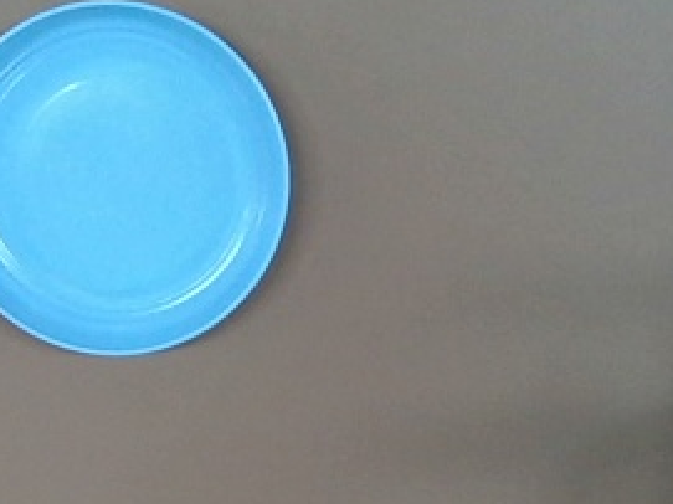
If I'm looking through this camera, how far away is the point at (408, 430)? Use a full sentence. Answer: Measured from the camera, the point at (408, 430) is 606 millimetres away.
distance the point at (408, 430) and the point at (294, 95)
Use a full sentence. Answer: The point at (408, 430) and the point at (294, 95) are 216 millimetres apart.
How far is the point at (115, 276) from me, looking through this camera? Use a full sentence. Answer: The camera sees the point at (115, 276) at a depth of 555 millimetres.
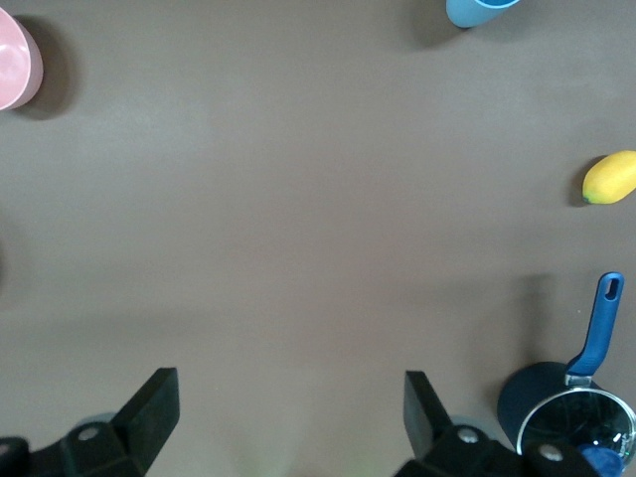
If I'm looking through this camera, how far away is the point at (249, 79)? Use a full sentence. Answer: Measured from the camera, the point at (249, 79) is 533 millimetres away.
distance the point at (249, 79) and the point at (238, 75)
Use a full sentence. Answer: The point at (249, 79) and the point at (238, 75) are 16 millimetres apart.
How far is the point at (589, 110) from me, looking through this camera? Use a full sentence. Answer: The camera sees the point at (589, 110) at a depth of 535 millimetres.
